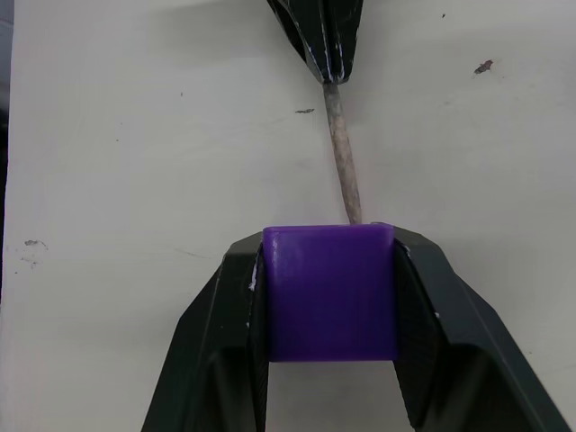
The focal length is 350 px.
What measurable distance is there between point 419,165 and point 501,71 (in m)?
0.05

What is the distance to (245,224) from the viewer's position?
10.6cm

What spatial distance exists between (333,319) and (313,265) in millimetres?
12

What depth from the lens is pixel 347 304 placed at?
0.248ft

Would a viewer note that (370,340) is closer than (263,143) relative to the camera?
Yes

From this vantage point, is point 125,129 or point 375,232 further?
point 125,129

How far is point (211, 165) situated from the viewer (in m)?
0.11

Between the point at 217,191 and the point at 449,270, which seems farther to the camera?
the point at 217,191

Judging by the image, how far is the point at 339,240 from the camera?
78 millimetres

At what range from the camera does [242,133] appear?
0.379ft

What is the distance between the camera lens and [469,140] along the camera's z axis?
11.0cm

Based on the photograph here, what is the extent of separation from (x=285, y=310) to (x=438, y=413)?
1.35 inches

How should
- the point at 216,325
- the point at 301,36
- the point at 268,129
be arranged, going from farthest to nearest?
the point at 268,129, the point at 301,36, the point at 216,325

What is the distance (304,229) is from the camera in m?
0.08

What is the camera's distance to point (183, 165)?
114 millimetres

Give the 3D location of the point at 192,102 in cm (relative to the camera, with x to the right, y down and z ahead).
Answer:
(-3.3, -3.8, 12.0)

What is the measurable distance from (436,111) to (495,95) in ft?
0.07

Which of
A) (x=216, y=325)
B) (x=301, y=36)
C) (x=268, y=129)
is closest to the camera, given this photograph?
(x=216, y=325)

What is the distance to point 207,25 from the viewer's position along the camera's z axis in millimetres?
129

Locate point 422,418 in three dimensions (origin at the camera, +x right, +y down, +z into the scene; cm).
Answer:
(2.6, 3.9, 6.6)

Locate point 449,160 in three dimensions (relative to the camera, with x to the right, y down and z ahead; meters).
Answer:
(0.050, -0.016, 0.108)

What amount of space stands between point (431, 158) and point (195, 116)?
0.255 ft

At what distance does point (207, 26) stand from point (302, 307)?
10.9cm
